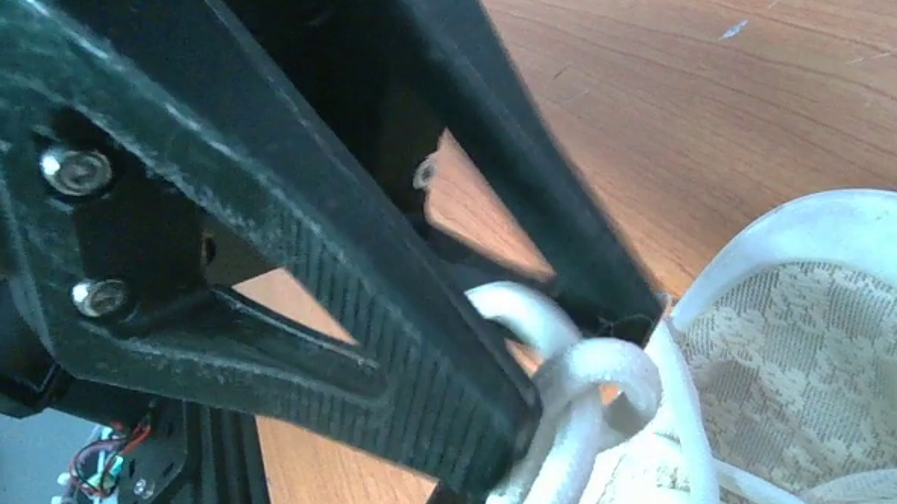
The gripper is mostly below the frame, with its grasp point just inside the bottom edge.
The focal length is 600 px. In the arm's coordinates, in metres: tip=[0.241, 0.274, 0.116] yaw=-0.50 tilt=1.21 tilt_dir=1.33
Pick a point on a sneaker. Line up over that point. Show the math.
Sneaker: pixel (821, 333)
Where the gripper would land: (492, 486)
Gap right in the image: about 0.051 m
Gap up in the image: about 0.044 m
Image right, in the arm's axes = (cos(yaw), sin(yaw)) = (cos(-0.50), sin(-0.50)) = (0.878, -0.479)
Image up, in the arm's axes = (-sin(yaw), cos(yaw)) = (0.479, 0.878)
Move = gap right * image right + gap up * image up = 0.051 * (0.878, -0.479) + 0.044 * (0.479, 0.878) = (0.066, 0.014) m
Goal = tip + move = (0.241, 0.274) + (0.066, 0.014) = (0.307, 0.288) m
Length of the move = sqrt(0.066^2 + 0.014^2) = 0.067 m
Lined up to begin with (within 0.02 m)? 0.067 >= 0.02, so no
